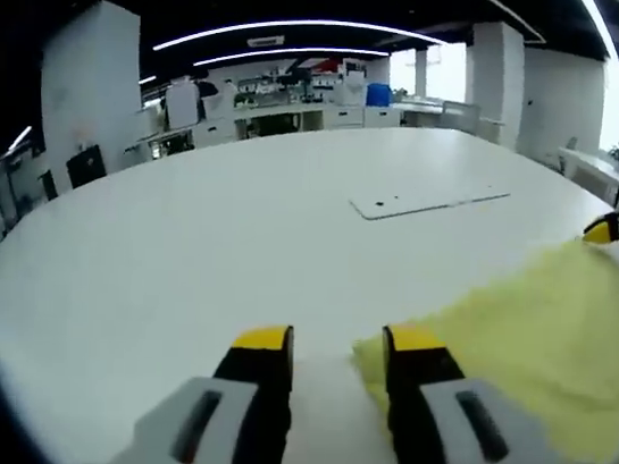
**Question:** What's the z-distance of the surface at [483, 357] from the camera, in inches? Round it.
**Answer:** Its depth is about 4 inches.

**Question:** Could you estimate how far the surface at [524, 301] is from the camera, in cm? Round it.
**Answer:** I'd estimate 13 centimeters.

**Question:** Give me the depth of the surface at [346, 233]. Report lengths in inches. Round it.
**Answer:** Roughly 10 inches.

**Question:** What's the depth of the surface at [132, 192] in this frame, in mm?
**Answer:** Somewhere near 445 millimeters.

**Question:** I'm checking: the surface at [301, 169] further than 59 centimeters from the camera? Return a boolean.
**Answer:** false

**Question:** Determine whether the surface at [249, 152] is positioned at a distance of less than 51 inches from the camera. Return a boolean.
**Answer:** true

